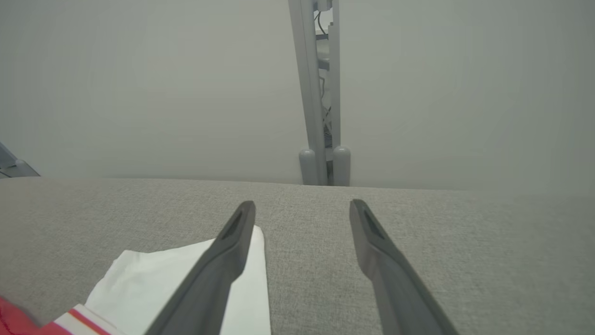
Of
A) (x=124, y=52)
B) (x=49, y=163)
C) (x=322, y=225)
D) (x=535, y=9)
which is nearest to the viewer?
(x=322, y=225)

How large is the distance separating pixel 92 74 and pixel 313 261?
63.3 centimetres

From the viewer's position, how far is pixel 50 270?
210mm

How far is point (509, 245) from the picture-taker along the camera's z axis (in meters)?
0.177

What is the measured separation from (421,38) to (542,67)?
7.20 inches

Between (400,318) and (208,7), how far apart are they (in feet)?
1.596

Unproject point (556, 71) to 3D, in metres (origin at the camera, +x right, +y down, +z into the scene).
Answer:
(0.384, -0.144, 0.336)

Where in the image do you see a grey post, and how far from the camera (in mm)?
(310,90), 442 mm

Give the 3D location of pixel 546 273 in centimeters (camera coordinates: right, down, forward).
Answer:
(17.5, 7.4, 15.1)

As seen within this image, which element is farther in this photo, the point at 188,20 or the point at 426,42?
the point at 188,20

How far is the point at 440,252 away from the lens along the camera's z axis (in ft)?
0.578

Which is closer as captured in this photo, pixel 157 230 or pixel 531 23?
pixel 157 230

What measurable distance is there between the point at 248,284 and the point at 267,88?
14.73 inches

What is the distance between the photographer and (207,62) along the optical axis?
455mm

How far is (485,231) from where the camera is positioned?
0.624 ft

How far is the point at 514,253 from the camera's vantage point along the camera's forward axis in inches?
6.67

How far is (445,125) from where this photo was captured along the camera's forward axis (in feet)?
1.414

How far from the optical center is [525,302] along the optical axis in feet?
0.452
